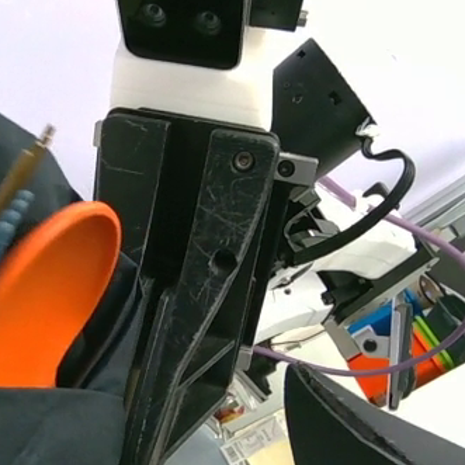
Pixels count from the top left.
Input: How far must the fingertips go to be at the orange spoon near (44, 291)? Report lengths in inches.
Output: 2.7 in
